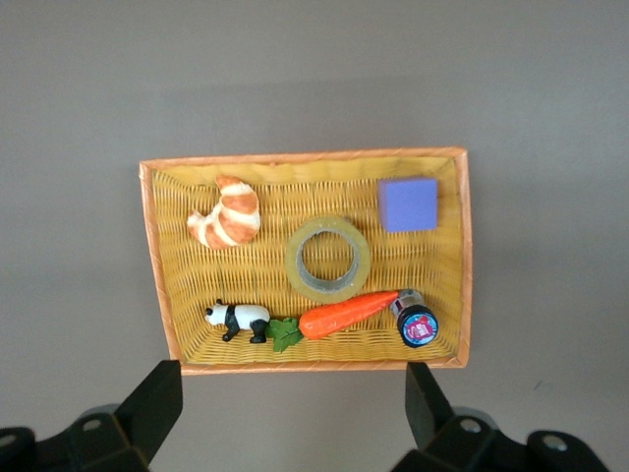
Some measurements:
Q: Could you work out the distance between point (579,81) and point (494,181)? I need it in millimetres.
A: Roughly 161 mm.
Q: Distance from point (392,252) to point (242,355)? I need it in millimetres.
A: Roughly 251 mm.
Q: Distance of point (494,181) from the lens? I need it in millimetres.
A: Roughly 514 mm.
Q: distance from camera to point (242,355)? I need it in millimetres.
A: Roughly 521 mm.
Q: Depth of point (579,81) from the viewer? I need it in millimetres.
A: Roughly 487 mm.
